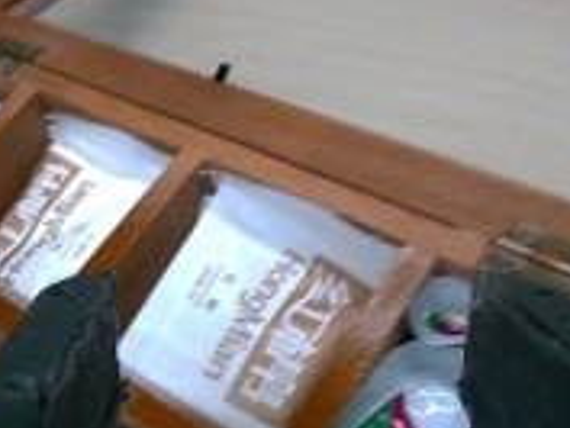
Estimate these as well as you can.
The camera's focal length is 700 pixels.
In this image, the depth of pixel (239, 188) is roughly 17.2 cm.
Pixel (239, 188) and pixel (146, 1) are 16.2 cm apart.
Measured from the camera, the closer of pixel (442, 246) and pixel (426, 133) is pixel (442, 246).
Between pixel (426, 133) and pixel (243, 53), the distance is 8.1 cm.
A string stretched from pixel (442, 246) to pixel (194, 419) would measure 6.2 cm.
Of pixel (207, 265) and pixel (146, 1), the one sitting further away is pixel (146, 1).
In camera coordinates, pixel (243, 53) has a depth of 27.2 cm.
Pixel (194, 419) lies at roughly 13.7 cm from the camera.
